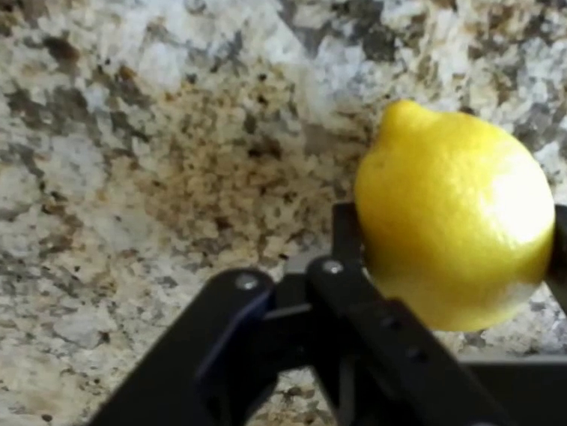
Along the camera's viewing axis, the surface at (341, 59) is 6.4 inches out.
The z-distance from the camera to the surface at (261, 313) is 4.5 inches.
The range from the camera to the surface at (111, 153) is 7.2 inches.
distance from the surface at (88, 184) to the surface at (111, 153) is roughly 0.6 inches
The camera is separated from the surface at (510, 394) by 3.4 inches.
The estimated depth of the surface at (178, 153) from the camera is 7.2 inches.
From where the picture was taken, the surface at (88, 184) is about 7.4 inches away.
